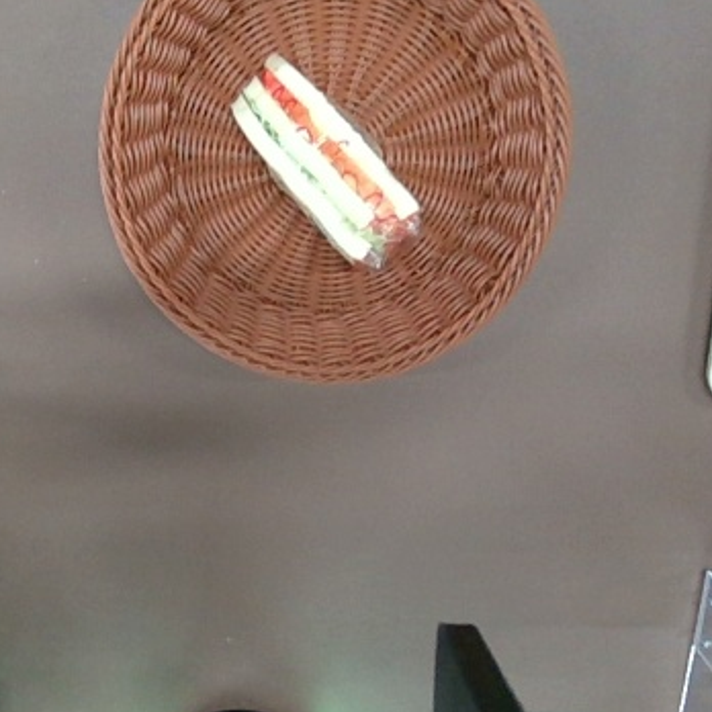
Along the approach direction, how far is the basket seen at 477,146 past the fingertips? 39.5cm along the approach axis.
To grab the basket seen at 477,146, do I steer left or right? My answer: right.
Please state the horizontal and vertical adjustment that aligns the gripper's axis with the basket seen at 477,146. Move the gripper 15.5cm to the right and 14.6cm up.
